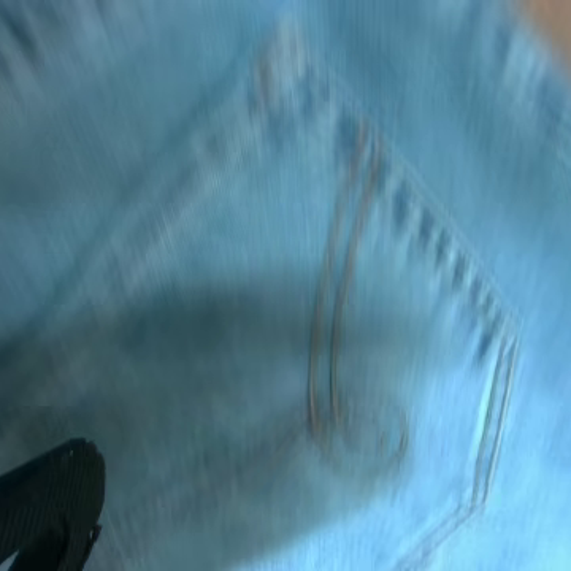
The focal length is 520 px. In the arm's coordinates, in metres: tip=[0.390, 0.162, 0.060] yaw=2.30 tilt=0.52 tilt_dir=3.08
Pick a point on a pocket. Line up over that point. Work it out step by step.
Pocket: pixel (273, 351)
Spot straight below the gripper: (264, 377)
Gap right in the picture ≈ 0.002 m
Gap up in the picture ≈ 0.009 m
Picture right, in the arm's axes = (cos(yaw), sin(yaw)) = (cos(2.30), sin(2.30)) = (-0.666, 0.746)
Picture up, in the arm's axes = (-sin(yaw), cos(yaw)) = (-0.746, -0.666)
Move = gap right · picture right + gap up · picture up = 0.002 · (-0.666, 0.746) + 0.009 · (-0.746, -0.666) = (-0.008, -0.005) m
Target = tip + move = (0.390, 0.162) + (-0.008, -0.005) = (0.382, 0.157) m
Length of the move = √((-0.008)² + (-0.005)²) = 0.009 m
Lined up before the move (within 0.02 m)? 0.009 < 0.02, so yes
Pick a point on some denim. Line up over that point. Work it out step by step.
Denim: pixel (265, 243)
Spot straight below the gripper: (264, 377)
Gap right in the picture ≈ 0.000 m
Gap up in the picture ≈ 0.040 m
Picture right, in the arm's axes = (cos(yaw), sin(yaw)) = (cos(2.30), sin(2.30)) = (-0.666, 0.746)
Picture up, in the arm's axes = (-sin(yaw), cos(yaw)) = (-0.746, -0.666)
Move = gap right · picture right + gap up · picture up = 0.000 · (-0.666, 0.746) + 0.040 · (-0.746, -0.666) = (-0.030, -0.027) m
Target = tip + move = (0.390, 0.162) + (-0.030, -0.027) = (0.360, 0.135) m
Length of the move = √((-0.030)² + (-0.027)²) = 0.040 m
Lined up before the move (within 0.02 m)? 0.040 ≥ 0.02, so no
